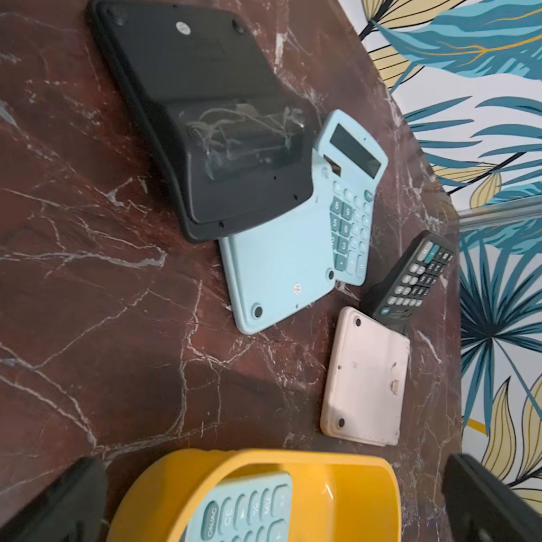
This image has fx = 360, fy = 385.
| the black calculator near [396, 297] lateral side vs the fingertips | right |
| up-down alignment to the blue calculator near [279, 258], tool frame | 3.0cm down |
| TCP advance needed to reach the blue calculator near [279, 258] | 18.8cm |
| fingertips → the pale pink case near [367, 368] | 29.9cm |
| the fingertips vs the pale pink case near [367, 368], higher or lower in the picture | lower |
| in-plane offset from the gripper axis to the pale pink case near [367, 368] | 9.9cm to the right and 16.8cm down |
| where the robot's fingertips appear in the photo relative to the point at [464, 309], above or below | below |
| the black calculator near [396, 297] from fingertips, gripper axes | 14.4cm to the right, 12.9cm down and 29.6cm forward |
